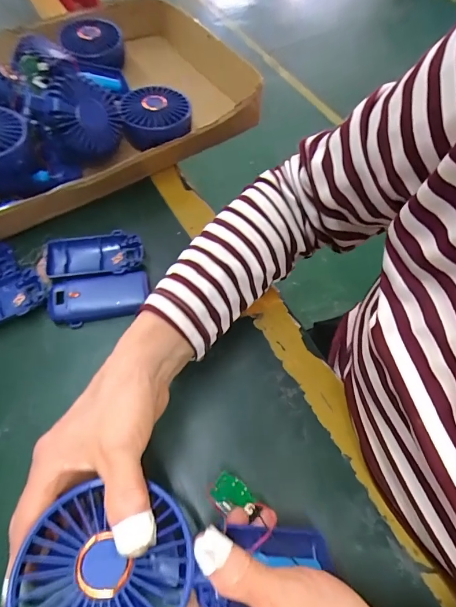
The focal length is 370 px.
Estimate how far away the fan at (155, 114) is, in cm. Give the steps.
Endpoints: (120, 117), (191, 117)
Actual span ≈ 8.7 cm
Span in the image = 191 − 120 = 71 px
Distance = focal length × actual span / span in the image = 370 × 8.7 / 71 = 45.3 cm
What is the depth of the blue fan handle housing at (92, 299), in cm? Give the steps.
Endpoints: (47, 307), (149, 290)
Actual span ≈ 10.1 cm
Span in the image = √((149 − 47)² + (307 − 290)²) = 103 px
Distance = focal length × actual span / span in the image = 370 × 10.1 / 103 = 36.3 cm
